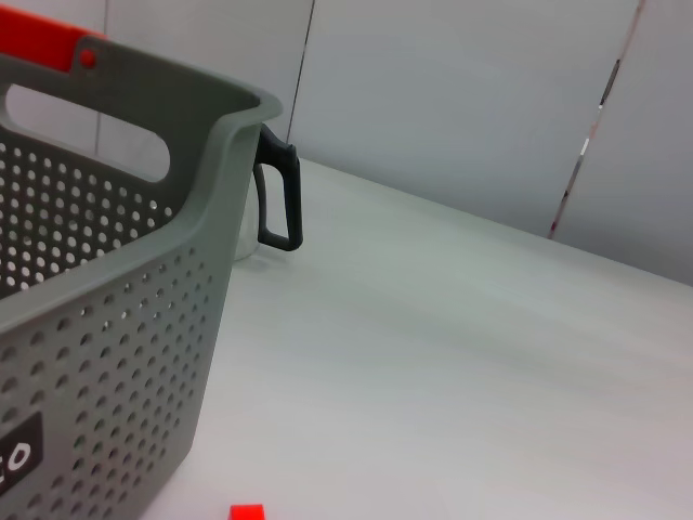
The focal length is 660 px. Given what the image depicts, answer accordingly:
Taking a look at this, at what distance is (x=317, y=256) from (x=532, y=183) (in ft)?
1.276

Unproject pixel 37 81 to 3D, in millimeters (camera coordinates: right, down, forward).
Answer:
(-161, -98, 355)

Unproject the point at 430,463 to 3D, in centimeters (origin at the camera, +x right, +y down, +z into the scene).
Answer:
(5.5, 12.0, 39.9)

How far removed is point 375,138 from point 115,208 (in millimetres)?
604

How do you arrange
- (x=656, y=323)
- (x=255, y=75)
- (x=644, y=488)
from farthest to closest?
(x=255, y=75) > (x=656, y=323) > (x=644, y=488)

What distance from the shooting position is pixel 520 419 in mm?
462

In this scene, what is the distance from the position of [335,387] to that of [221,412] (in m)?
0.084

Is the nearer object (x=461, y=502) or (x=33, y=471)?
(x=33, y=471)

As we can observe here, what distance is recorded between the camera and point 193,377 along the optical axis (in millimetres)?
308

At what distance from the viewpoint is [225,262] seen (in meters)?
0.297

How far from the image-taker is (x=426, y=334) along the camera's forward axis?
0.544m

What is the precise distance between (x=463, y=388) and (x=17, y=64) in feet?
1.156

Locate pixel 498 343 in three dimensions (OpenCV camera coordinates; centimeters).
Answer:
(13.5, 6.7, 55.9)

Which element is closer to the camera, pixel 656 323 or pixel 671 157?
pixel 656 323

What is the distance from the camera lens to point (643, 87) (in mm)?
815

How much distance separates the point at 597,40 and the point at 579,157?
143mm

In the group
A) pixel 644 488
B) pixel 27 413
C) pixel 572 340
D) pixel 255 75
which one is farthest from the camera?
pixel 255 75

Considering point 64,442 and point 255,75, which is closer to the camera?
point 64,442

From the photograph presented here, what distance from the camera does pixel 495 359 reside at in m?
0.534

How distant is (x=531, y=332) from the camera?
23.34 inches

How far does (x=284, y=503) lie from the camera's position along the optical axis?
34.3 cm

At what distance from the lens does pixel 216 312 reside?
309mm

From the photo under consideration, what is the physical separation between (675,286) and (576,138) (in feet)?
0.721
